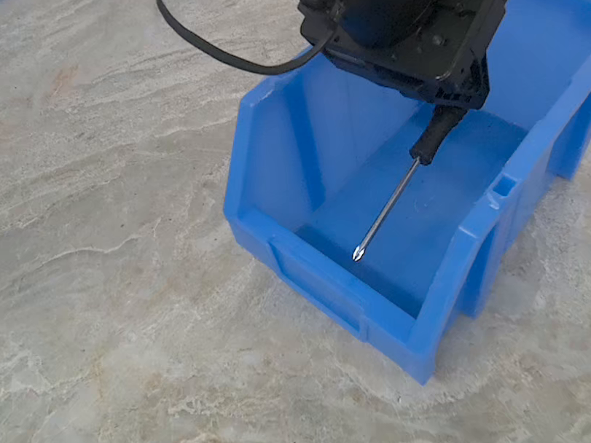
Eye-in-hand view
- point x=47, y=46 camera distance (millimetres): 579
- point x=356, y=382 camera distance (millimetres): 290
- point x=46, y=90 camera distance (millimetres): 528
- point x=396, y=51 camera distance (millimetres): 228
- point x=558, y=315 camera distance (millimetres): 286
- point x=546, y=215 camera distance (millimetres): 332
